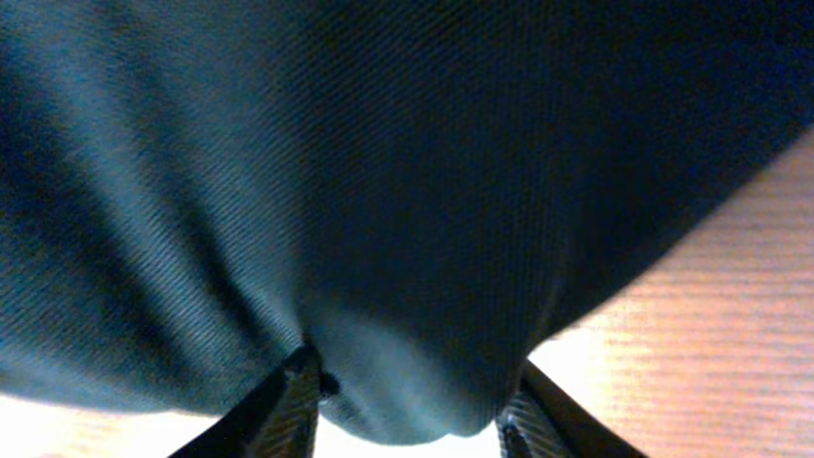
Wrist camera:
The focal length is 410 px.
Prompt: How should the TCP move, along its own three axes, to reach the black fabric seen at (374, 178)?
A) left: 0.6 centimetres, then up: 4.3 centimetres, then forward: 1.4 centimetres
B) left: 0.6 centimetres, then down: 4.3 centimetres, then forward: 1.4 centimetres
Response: A

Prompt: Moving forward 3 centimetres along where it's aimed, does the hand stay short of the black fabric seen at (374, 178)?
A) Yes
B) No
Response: B

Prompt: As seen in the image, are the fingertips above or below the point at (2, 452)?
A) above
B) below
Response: A

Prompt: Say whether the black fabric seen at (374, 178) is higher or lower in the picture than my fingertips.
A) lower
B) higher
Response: B

